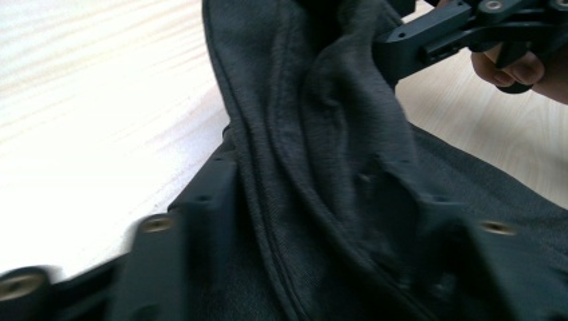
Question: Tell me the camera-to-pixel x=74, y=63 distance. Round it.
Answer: 18 cm.

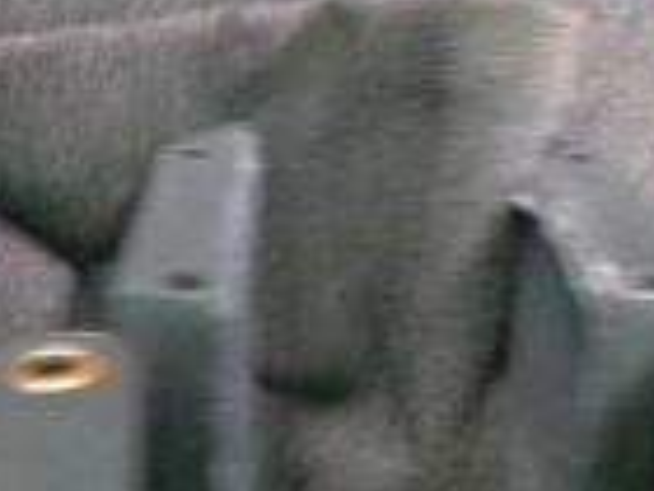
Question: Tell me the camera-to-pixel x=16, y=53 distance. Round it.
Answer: 10 cm.

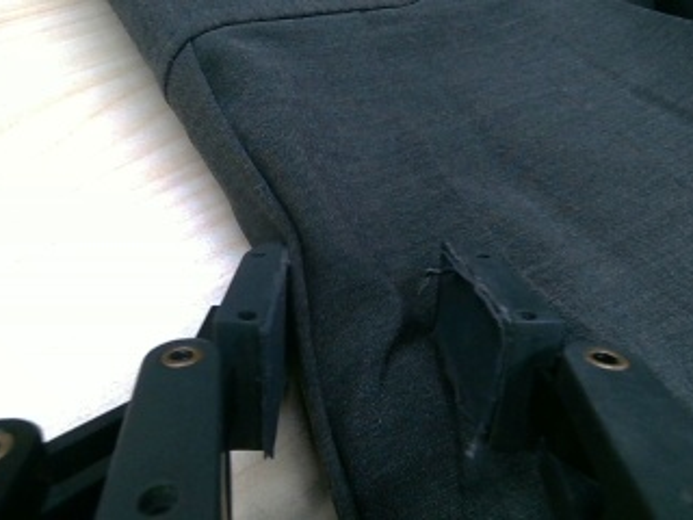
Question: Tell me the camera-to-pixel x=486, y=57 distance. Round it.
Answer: 18 cm.

